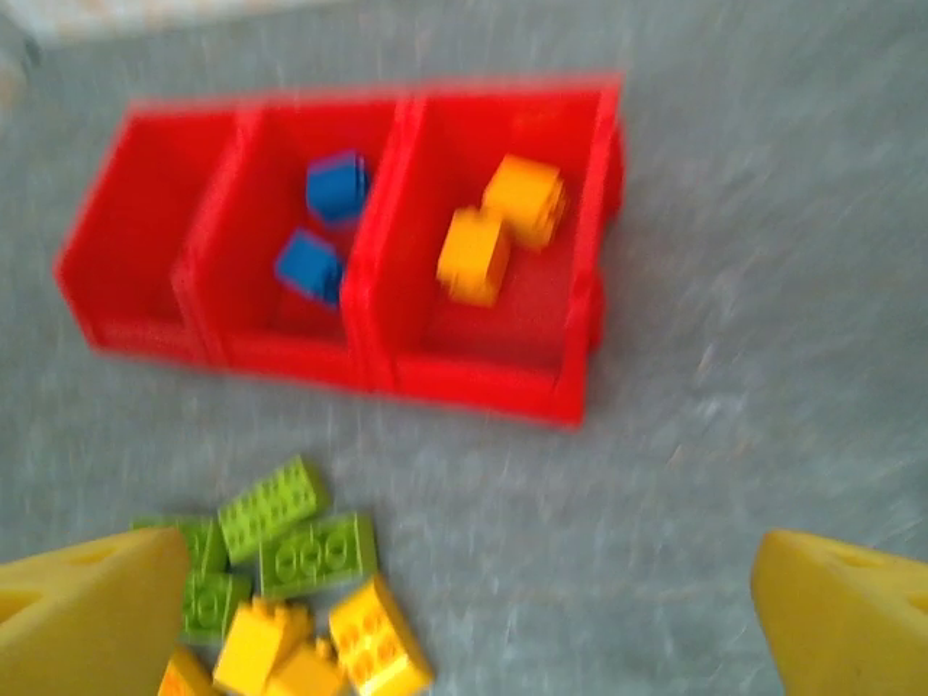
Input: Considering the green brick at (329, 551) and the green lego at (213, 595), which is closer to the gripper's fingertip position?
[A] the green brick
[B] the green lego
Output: A
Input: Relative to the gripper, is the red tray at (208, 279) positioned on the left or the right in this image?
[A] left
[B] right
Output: A
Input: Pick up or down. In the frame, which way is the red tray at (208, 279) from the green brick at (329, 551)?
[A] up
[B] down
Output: A
